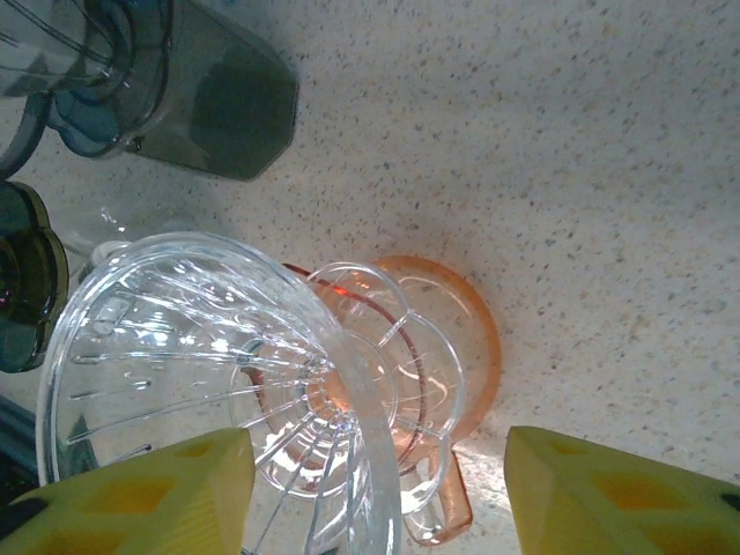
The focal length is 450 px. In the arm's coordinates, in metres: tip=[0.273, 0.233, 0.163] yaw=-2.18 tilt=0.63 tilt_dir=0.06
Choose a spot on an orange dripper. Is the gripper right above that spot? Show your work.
Orange dripper: pixel (468, 347)
Spot straight below the gripper: (500, 353)
Gap right in the image ≈ -0.017 m
Gap up in the image ≈ 0.003 m
Image right, in the arm's axes = (cos(yaw), sin(yaw)) = (cos(-2.18), sin(-2.18)) = (-0.572, -0.820)
Image up, in the arm's axes = (-sin(yaw), cos(yaw)) = (0.820, -0.572)
Move = gap right × image right + gap up × image up = -0.017 × (-0.572, -0.820) + 0.003 × (0.820, -0.572) = (0.012, 0.012) m
Goal = tip + move = (0.273, 0.233) + (0.012, 0.012) = (0.285, 0.245) m
Length of the move = √(0.012² + 0.012²) = 0.017 m
Lined up (within 0.02 m)? 0.017 < 0.02, so yes
